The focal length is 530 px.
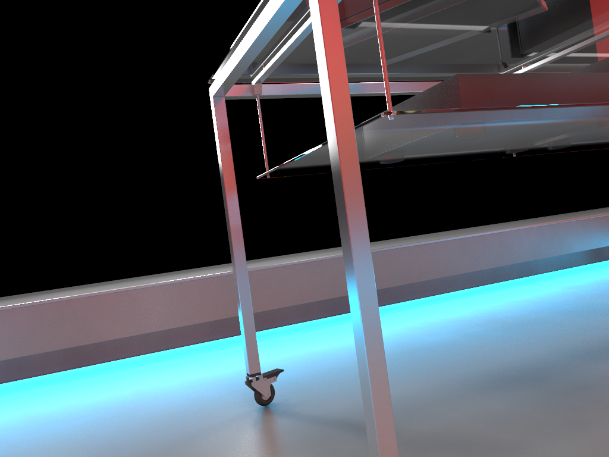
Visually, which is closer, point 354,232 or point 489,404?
point 354,232

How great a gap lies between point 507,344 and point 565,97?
0.66 m

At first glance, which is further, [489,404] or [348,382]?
[348,382]

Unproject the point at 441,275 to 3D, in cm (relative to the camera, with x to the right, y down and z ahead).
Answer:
(55, 19, 211)

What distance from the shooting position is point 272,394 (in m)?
1.11

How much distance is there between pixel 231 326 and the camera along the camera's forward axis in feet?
6.50

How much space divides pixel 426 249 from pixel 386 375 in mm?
1542

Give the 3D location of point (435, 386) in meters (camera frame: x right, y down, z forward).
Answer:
(0.27, 0.32, 1.08)

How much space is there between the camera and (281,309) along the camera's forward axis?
206cm

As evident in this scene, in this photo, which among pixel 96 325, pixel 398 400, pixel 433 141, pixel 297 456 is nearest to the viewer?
pixel 297 456

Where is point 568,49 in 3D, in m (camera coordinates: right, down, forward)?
(0.59, -0.40, 1.18)

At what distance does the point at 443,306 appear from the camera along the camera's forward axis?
6.64ft

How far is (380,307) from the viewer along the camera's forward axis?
2.20m

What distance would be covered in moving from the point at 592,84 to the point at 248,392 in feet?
3.13

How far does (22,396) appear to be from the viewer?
1.48 meters

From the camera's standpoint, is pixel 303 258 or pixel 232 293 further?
pixel 303 258

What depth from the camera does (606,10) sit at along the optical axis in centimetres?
98

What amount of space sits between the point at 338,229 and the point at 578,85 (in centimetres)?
192

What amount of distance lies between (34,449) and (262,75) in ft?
2.81

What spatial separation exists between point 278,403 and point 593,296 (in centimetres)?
128

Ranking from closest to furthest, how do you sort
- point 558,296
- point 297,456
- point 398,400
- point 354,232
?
point 354,232 < point 297,456 < point 398,400 < point 558,296

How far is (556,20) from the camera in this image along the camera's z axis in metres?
1.00

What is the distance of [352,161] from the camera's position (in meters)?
0.60
